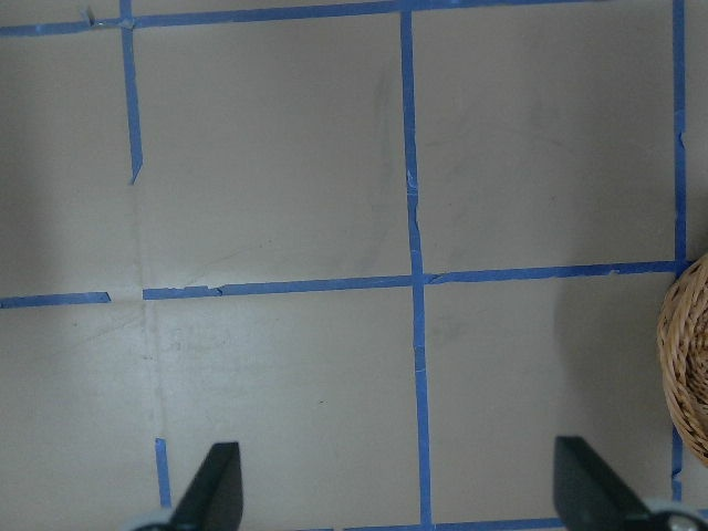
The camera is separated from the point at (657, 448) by 48 centimeters.
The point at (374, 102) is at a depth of 45 centimeters.
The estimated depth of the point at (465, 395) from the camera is 48 centimeters.
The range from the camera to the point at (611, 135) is 45 centimeters.
